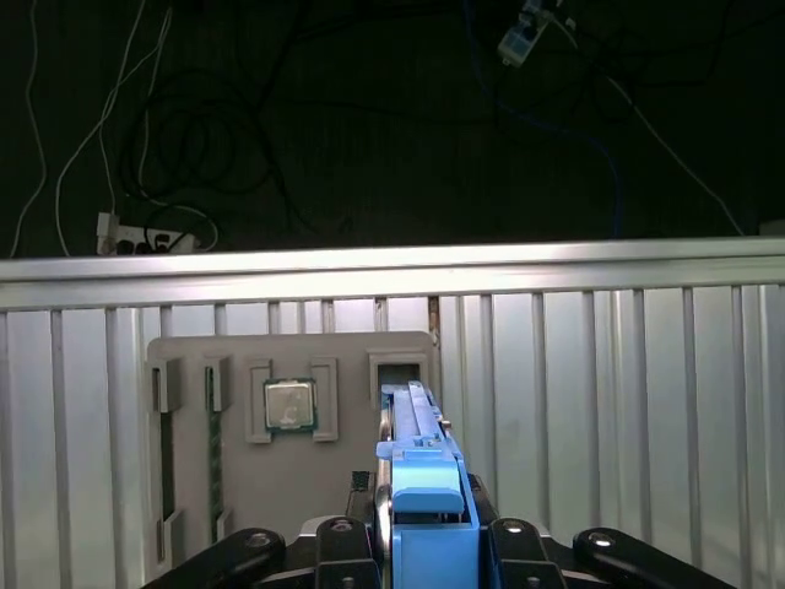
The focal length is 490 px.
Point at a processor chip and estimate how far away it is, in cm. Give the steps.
Pixel: (291, 406)
Edge pixels: (263, 406), (314, 403)
Size in the image = √((314 - 263)² + (406 - 403)²) = 51 px
Physical size ≈ 3.5 cm
Distance from the camera = focal length × physical size / size in the image = 490 × 3.5 / 51 = 33.6 cm
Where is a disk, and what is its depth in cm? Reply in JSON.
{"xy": [423, 471], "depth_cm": 12.8}
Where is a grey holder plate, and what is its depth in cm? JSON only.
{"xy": [247, 492], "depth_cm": 35.3}
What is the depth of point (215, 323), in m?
0.36
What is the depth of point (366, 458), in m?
0.35
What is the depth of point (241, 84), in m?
1.18
